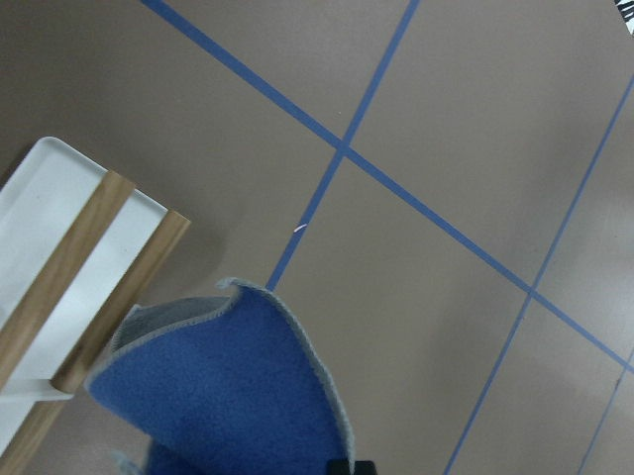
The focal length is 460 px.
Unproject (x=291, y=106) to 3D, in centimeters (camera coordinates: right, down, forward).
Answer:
(-2.3, -11.9, 41.0)

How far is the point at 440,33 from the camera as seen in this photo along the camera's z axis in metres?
0.481

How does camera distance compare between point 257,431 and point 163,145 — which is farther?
point 163,145

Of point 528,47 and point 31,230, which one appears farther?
point 528,47

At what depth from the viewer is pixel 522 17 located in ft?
1.772

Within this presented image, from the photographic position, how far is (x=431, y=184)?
0.519 metres

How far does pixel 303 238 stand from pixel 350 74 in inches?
6.36

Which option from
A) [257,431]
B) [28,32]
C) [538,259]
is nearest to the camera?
[257,431]

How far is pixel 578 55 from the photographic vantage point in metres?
0.612

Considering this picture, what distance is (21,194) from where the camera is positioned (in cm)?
31.6

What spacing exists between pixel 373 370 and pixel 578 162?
0.426 m

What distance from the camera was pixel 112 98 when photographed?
33.4 centimetres

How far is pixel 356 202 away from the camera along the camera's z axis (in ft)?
1.539

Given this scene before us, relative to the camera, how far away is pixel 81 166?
13.08 inches

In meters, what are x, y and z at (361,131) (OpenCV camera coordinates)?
(0.043, -0.108, 0.454)

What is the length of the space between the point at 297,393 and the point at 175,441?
6.3 cm

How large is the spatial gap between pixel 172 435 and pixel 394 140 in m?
0.361

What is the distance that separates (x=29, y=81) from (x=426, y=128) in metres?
0.365

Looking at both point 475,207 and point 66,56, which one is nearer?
point 66,56

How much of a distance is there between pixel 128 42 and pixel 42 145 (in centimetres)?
9.6

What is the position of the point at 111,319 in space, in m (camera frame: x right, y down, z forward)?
(-0.116, 0.045, 0.260)

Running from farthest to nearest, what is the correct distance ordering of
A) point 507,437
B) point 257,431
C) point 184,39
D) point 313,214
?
point 507,437 > point 313,214 > point 184,39 > point 257,431

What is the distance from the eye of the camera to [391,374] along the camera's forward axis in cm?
54.9
